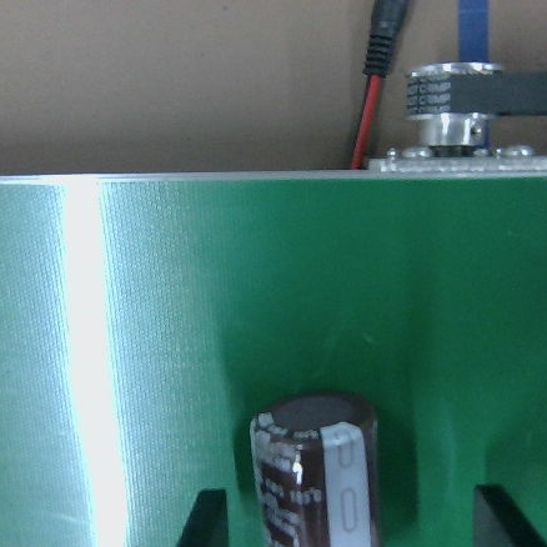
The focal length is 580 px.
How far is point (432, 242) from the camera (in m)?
0.14
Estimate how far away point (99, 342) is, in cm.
15.2
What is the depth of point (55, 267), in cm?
14.7
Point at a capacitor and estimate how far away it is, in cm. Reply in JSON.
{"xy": [315, 442], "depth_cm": 13.0}
